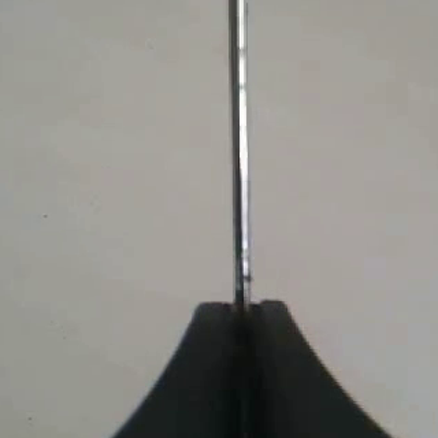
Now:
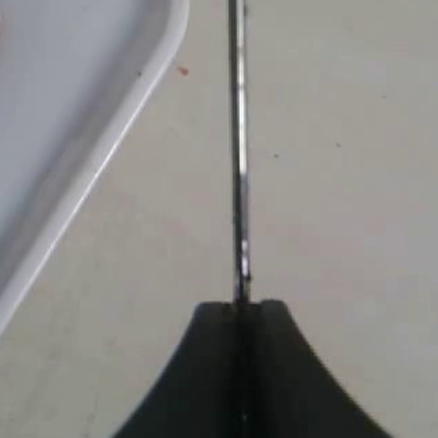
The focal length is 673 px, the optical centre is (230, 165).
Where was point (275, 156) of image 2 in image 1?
[42, 217]
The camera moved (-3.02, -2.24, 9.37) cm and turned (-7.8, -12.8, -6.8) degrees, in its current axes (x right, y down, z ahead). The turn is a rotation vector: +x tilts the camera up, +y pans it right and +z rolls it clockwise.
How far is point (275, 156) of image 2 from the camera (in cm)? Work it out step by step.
In image 1: (42, 217)
Lens distortion: small
With the camera's turn undone = (42, 217) rotated by (7.8, 12.8, 6.8) degrees = (198, 112)
Parallax in x = 198 - 275 = -77 px
Pixels from centre = 198 - 230 = -32 px
Depth = (focal length * move right - pixels from centre * move ahead) / parallax = (673 * (-3.02) - (-32) * 9.37) / (-77) = (-2032.46 - (-299.84)) / (-77) = -1732.62 / (-77) = 22.5 cm
